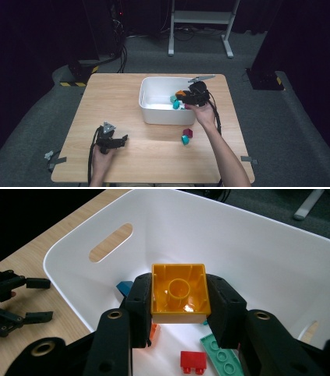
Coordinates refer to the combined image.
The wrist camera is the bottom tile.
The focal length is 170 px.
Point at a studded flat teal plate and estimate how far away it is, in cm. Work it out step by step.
Position in the image: (220, 354)
Edges: (212, 362), (233, 351)
Size in the image = sqrt((233 - 212)^2 + (362 - 351)^2) = 24 px
Physical size: about 3.0 cm
Distance = focal length * physical size / size in the image = 170 * 3.0 / 24 = 21.2 cm
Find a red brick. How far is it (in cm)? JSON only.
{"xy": [193, 361], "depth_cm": 20.9}
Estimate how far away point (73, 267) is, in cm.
22.2
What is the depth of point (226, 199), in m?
1.437
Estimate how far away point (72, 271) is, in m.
0.222
